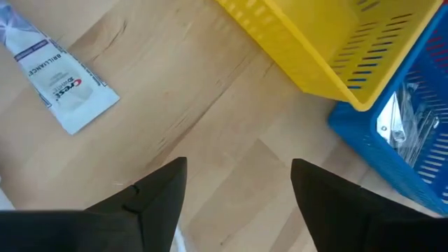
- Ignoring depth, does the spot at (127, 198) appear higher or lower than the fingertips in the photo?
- Lower.
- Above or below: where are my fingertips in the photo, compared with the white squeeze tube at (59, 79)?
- Below.
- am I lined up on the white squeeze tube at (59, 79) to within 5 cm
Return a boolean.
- False
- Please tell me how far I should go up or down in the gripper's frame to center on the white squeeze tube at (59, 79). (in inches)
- 1.4 in up.
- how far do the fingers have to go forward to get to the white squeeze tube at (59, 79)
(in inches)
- Approximately 1.5 in.
